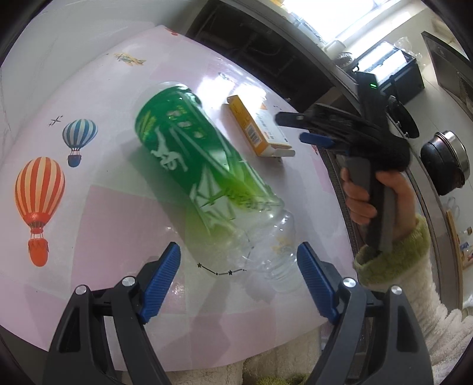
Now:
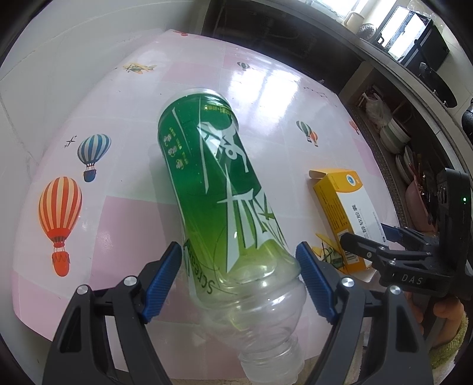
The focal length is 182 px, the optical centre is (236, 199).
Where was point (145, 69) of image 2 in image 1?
[135, 62]
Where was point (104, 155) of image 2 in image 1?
[90, 142]
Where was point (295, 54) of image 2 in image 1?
[268, 70]
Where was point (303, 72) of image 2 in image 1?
[273, 89]
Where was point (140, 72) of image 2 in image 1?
[130, 64]
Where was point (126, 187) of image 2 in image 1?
[111, 177]
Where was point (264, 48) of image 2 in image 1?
[240, 59]
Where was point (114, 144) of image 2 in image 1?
[101, 132]
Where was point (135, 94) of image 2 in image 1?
[124, 85]
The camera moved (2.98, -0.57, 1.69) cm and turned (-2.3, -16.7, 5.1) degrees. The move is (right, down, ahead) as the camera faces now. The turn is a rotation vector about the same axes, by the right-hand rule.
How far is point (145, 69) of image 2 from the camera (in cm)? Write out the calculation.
Match in image 1: (135, 62)
Lens distortion: too large to triangulate
Depth by eye ≈ 22.8 cm
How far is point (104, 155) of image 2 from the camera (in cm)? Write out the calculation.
Match in image 1: (90, 142)
Lens distortion: too large to triangulate
Depth by eye ≈ 14.6 cm
